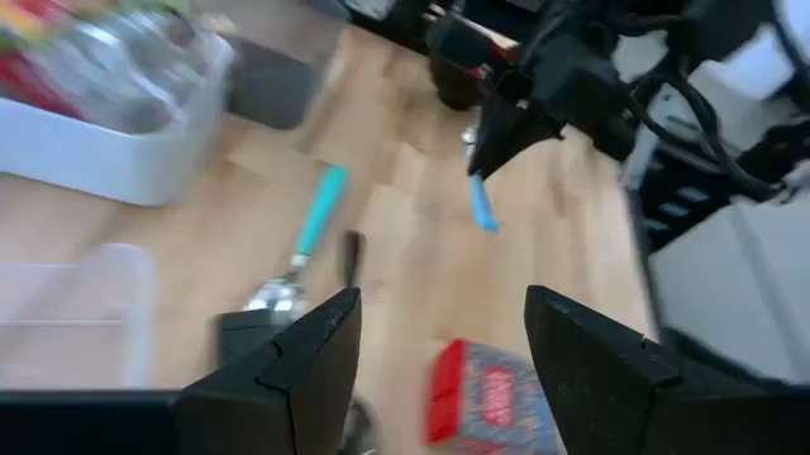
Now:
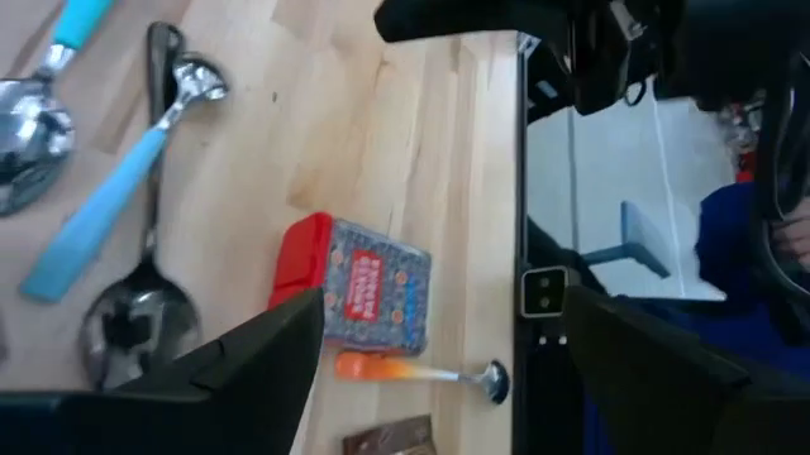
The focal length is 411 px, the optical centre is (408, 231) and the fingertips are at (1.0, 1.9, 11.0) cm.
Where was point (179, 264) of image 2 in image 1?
[361, 384]
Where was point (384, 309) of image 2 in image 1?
[518, 415]
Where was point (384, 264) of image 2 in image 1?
[514, 377]
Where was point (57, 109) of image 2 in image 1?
[297, 291]
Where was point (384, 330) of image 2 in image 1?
[520, 434]
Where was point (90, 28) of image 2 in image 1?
[315, 241]
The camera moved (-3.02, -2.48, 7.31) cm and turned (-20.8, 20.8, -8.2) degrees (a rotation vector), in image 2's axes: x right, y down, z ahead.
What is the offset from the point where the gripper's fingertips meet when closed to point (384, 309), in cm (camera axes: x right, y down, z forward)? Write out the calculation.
In image 1: (518, 415)
Lens distortion: small
Without the rotation = (518, 415) rotated by (20.8, -20.8, 8.2) degrees = (348, 254)
Disparity in y = 254 - 309 = -55 px
Pixels from centre = 254 - 231 = 23 px
Depth = (focal length · move down - pixels from centre · move ahead) / disparity = (411 · (-2.48) - 23 · 7.31) / (-55) = (-1019.28 - 168.13) / (-55) = -1187.41 / (-55) = 21.6 cm
Right of the camera = (x - centre x) · depth / focal length = (384 - 408) · 21.6 / 411 = -1.3 cm
Down from the camera = (y - centre y) · depth / focal length = (309 - 231) · 21.6 / 411 = 4.1 cm
Offset = (right, down, depth) - fingertips = (-1.3, 4.1, 21.6) - (1.0, 1.9, 11.0) = (-2.3, 2.2, 10.6) cm
Is that point where the fingertips would close? no
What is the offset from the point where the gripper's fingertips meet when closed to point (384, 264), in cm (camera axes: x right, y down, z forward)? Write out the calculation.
In image 1: (514, 377)
Lens distortion: small
Without the rotation = (514, 377) rotated by (20.8, -20.8, 8.2) degrees = (350, 222)
Disparity in y = 222 - 264 = -42 px
Pixels from centre = 222 - 231 = -9 px
Depth = (focal length · move down - pixels from centre · move ahead) / disparity = (411 · (-2.48) - (-9) · 7.31) / (-42) = (-1019.28 - (-65.79)) / (-42) = -953.49 / (-42) = 22.7 cm
Right of the camera = (x - centre x) · depth / focal length = (384 - 408) · 22.7 / 411 = -1.3 cm
Down from the camera = (y - centre y) · depth / focal length = (264 - 231) · 22.7 / 411 = 1.8 cm
Offset = (right, down, depth) - fingertips = (-1.3, 1.8, 22.7) - (1.0, 1.9, 11.0) = (-2.3, -0.1, 11.7) cm
Is that point where the fingertips would close? no
